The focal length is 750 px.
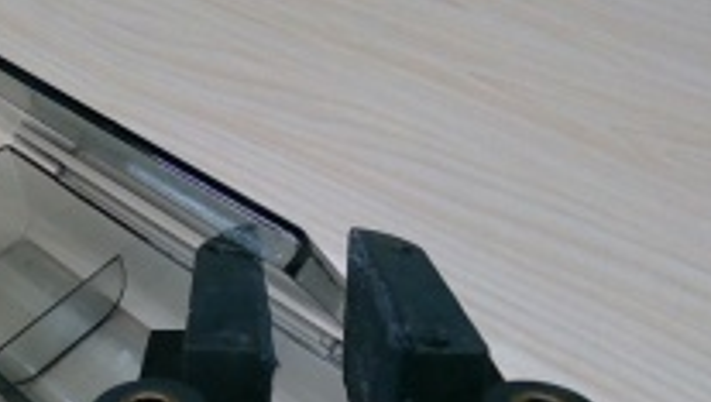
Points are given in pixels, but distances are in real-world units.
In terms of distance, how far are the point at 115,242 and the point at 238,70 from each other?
160 millimetres

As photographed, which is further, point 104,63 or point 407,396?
point 104,63

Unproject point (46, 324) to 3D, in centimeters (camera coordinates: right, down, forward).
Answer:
(-10.5, 4.2, 23.9)

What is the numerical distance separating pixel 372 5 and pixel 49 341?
0.917 ft

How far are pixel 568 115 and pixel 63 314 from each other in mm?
252

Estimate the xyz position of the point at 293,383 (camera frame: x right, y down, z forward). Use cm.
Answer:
(-2.1, 6.0, 24.1)

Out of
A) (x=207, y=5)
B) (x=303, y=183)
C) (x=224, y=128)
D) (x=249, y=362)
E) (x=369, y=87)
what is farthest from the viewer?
(x=207, y=5)

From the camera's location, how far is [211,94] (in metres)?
0.372

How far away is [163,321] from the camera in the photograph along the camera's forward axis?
0.865ft

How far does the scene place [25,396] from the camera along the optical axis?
0.779 ft

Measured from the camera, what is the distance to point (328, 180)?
33.1 cm

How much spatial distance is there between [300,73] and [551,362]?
0.640 ft

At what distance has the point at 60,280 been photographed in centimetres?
27.6

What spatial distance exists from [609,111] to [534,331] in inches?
5.67

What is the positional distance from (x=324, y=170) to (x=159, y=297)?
10.6 cm

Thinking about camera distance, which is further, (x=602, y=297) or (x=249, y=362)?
(x=602, y=297)

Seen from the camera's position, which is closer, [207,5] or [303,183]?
[303,183]

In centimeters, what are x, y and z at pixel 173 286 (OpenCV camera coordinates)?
(-6.3, 3.0, 25.0)

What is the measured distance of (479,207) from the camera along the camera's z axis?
0.325 m

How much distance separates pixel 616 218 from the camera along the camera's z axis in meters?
0.326

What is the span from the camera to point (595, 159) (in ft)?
1.156

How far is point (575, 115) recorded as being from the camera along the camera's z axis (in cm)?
37.6

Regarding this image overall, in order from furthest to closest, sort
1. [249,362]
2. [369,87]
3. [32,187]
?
[369,87]
[32,187]
[249,362]
